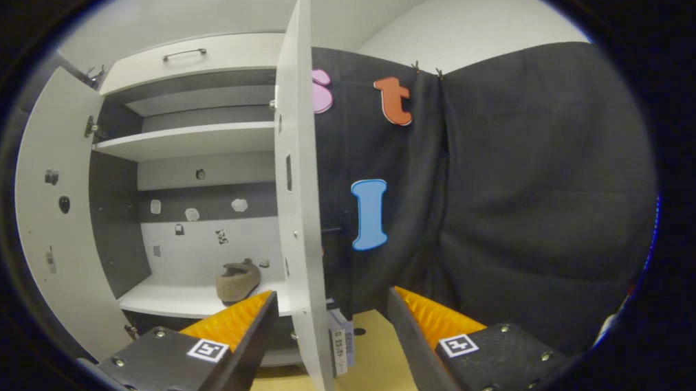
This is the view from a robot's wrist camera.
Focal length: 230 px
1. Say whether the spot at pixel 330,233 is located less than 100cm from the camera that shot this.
Yes.
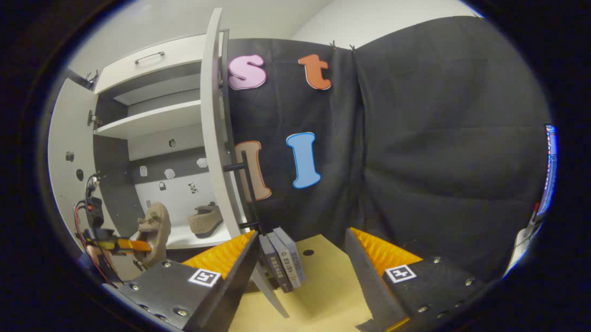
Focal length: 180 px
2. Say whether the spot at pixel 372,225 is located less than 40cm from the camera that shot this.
No.
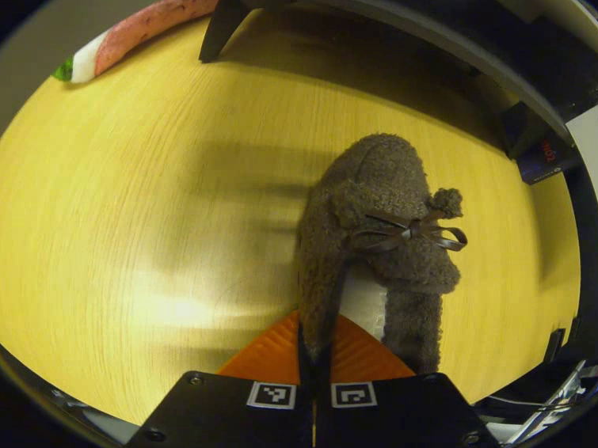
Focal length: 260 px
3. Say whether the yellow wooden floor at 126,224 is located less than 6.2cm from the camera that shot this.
No.
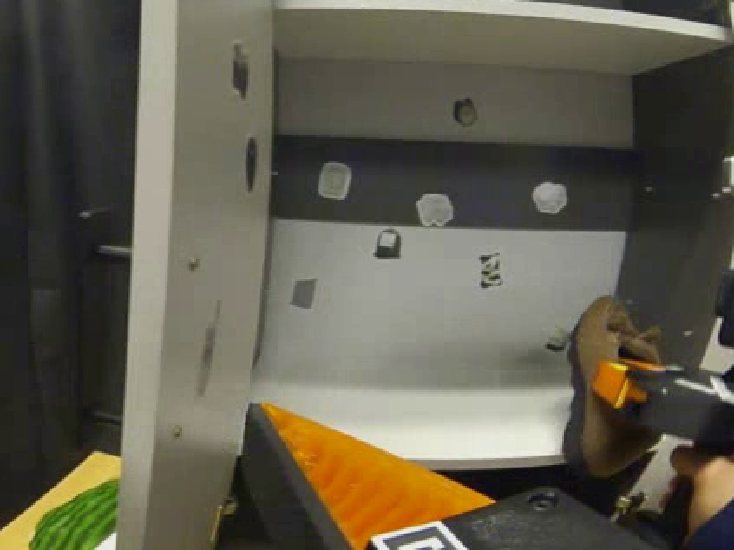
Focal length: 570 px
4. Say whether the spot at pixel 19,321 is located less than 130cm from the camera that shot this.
Yes.
